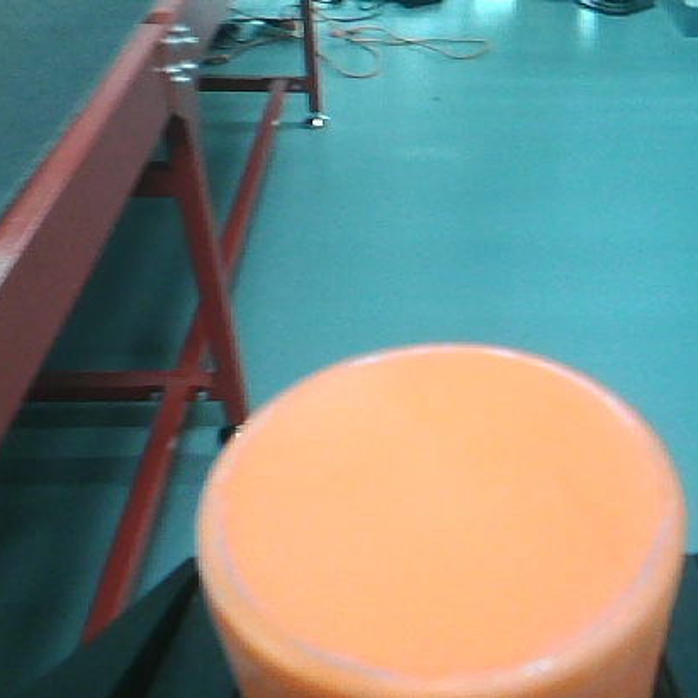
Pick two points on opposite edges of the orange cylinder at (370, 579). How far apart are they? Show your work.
True size ≈ 4.8 cm
Endpoints: (202, 579), (676, 579)
Size in the image = 676 − 202 = 474 px
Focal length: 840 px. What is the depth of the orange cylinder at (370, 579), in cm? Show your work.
Distance from the camera = focal length × true size / size in the image = 840 × 4.8 / 474 = 8.5 cm
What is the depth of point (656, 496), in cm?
8.9
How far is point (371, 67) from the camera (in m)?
2.848
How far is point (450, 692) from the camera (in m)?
0.075
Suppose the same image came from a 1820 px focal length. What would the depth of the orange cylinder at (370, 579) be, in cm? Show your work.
Distance from the camera = focal length × true size / size in the image = 1820 × 4.8 / 474 = 18.4 cm
